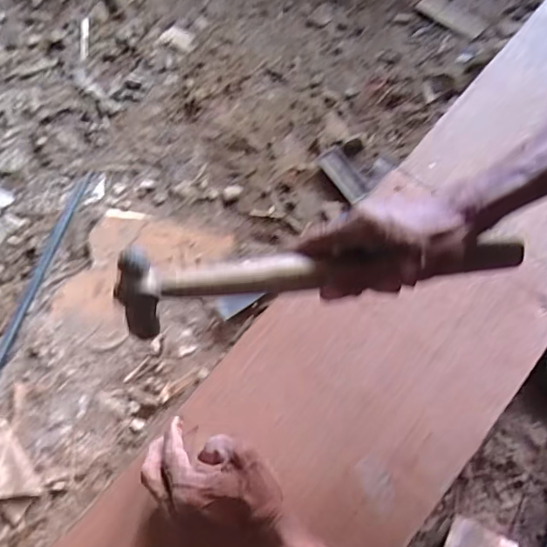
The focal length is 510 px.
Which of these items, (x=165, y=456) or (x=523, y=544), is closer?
(x=165, y=456)

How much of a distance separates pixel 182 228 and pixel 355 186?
0.238 m

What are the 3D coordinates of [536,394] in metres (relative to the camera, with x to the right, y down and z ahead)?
(0.288, 0.133, 0.555)

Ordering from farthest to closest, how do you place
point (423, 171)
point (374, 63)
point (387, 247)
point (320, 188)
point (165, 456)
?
point (374, 63) > point (320, 188) > point (423, 171) > point (165, 456) > point (387, 247)

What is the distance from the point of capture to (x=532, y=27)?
2.064 feet

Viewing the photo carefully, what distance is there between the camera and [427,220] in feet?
1.224

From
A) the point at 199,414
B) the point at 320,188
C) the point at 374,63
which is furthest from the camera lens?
the point at 374,63

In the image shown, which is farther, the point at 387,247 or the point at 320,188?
the point at 320,188

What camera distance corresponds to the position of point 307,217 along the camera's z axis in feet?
2.217

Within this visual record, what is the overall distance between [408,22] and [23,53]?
0.608m

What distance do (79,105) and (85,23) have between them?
0.161m

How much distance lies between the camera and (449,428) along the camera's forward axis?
0.480m

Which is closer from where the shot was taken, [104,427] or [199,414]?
[199,414]

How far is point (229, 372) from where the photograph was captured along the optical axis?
51.2cm

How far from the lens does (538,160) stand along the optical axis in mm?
373

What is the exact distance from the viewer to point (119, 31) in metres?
0.808

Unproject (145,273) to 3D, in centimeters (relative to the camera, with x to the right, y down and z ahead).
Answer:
(-8.9, 0.0, 35.3)

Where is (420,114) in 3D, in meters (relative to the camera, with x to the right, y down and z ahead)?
(0.208, -0.224, 0.719)

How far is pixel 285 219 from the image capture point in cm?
68.1

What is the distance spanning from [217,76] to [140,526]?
24.06 inches

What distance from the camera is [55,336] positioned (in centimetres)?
63.8

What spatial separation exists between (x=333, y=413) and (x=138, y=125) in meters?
0.509

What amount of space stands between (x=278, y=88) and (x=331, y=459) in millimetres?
529
